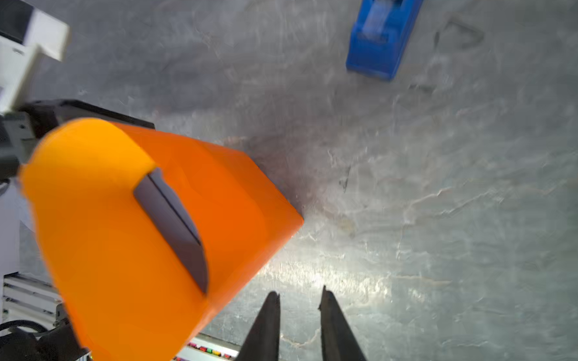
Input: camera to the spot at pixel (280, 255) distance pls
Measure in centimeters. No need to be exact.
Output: approx. 32 centimeters
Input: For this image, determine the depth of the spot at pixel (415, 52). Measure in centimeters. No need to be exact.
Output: approx. 25 centimeters
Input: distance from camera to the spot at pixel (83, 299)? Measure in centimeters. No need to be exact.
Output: approx. 15 centimeters
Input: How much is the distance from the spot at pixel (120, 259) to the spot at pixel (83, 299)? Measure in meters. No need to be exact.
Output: approx. 0.03 meters
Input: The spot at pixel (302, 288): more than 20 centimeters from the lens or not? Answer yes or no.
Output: yes
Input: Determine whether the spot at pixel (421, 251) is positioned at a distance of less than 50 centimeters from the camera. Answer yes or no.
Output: yes
